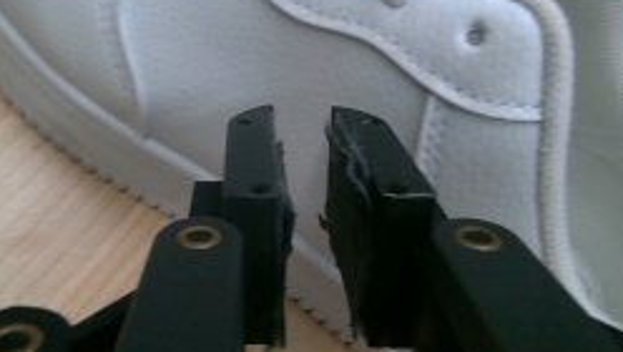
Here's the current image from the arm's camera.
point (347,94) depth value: 10.7 centimeters
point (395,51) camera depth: 10.3 centimeters
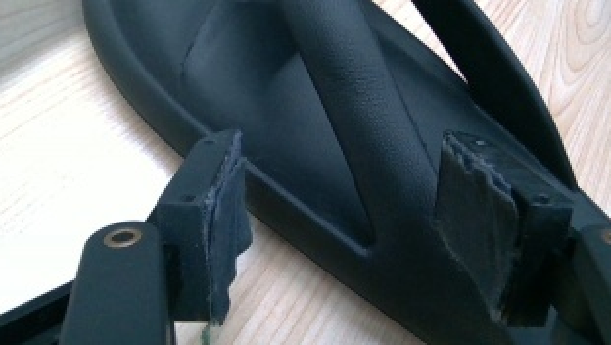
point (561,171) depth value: 19.4 centimeters
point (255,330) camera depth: 14.6 centimeters
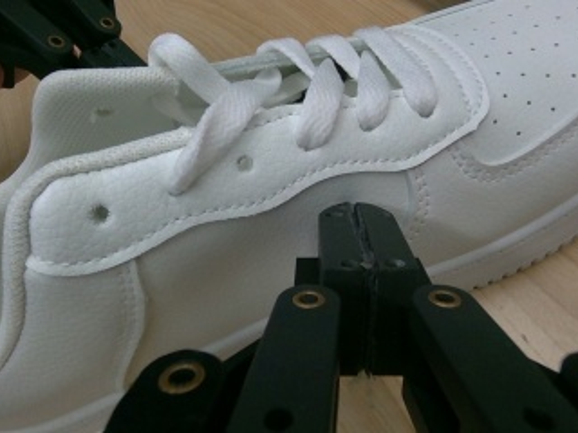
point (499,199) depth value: 11.9 centimeters
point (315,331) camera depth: 6.2 centimeters
